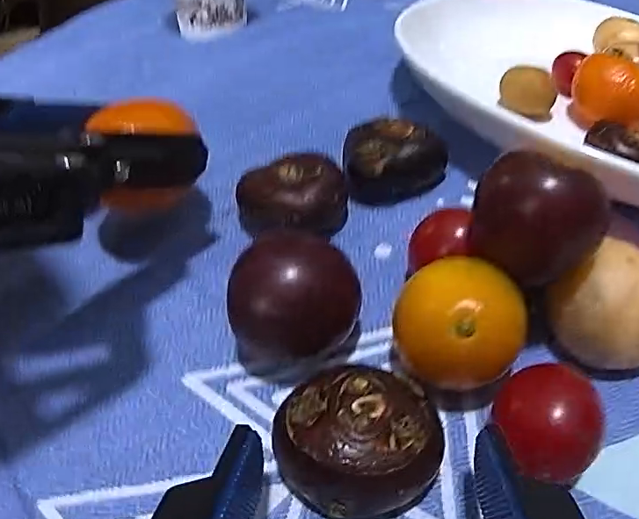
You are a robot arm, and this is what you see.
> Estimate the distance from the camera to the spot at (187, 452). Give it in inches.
5.6 in.
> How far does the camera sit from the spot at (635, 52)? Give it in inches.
10.0 in.
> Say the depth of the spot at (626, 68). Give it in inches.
8.8 in.
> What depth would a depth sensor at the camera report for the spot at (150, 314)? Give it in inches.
7.2 in.
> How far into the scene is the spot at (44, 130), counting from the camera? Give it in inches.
7.1 in.
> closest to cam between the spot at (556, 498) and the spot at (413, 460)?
The spot at (556, 498).
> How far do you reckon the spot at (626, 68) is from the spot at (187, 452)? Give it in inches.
10.0 in.
